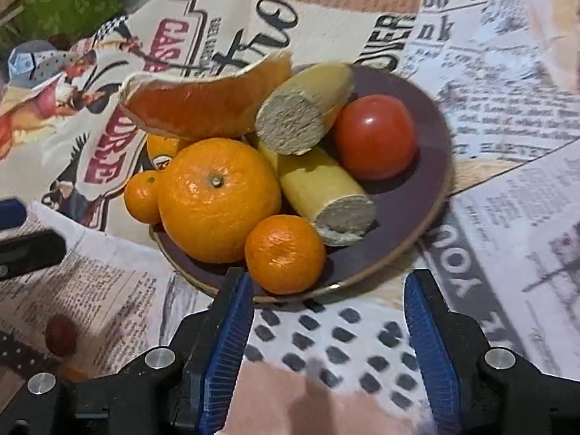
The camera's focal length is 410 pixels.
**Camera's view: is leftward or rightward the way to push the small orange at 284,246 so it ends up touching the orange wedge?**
leftward

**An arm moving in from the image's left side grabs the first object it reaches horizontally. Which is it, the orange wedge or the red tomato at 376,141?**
the orange wedge

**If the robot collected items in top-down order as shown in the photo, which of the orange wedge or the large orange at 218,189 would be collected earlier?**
the orange wedge

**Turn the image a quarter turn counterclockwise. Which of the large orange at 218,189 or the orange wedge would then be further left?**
the orange wedge

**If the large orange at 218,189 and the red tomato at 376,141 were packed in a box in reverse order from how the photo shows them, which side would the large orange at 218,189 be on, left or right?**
right

